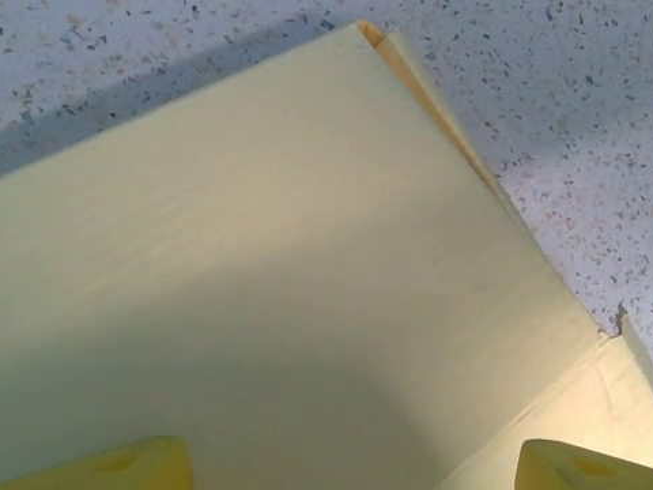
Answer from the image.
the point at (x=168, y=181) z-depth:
11.5 centimeters
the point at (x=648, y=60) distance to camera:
22.9 centimeters
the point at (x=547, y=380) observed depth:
11.4 centimeters
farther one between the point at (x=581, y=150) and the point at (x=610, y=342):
the point at (x=581, y=150)
